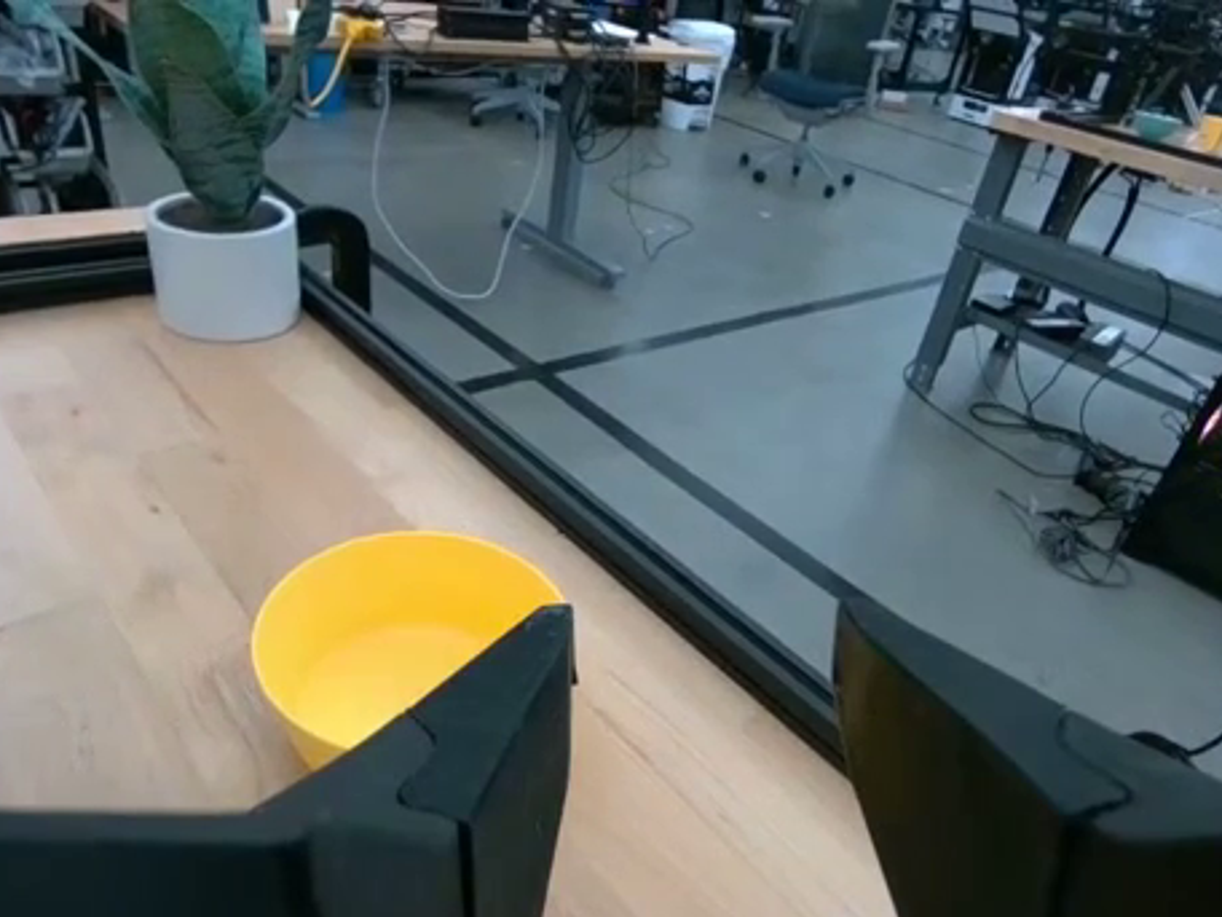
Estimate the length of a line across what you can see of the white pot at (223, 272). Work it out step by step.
Real span ≈ 9.2 cm
Opposite edges: (154, 268), (298, 268)
Apparent span = 298 - 154 = 144 px
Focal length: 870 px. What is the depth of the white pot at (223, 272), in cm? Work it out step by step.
Depth = focal length * real span / apparent span = 870 * 9.2 / 144 = 55.6 cm
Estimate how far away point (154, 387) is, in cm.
53.1
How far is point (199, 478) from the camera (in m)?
0.462
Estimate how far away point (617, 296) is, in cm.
320.8
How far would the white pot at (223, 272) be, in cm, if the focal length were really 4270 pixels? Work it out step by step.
Depth = focal length * real span / apparent span = 4270 * 9.2 / 144 = 272.8 cm
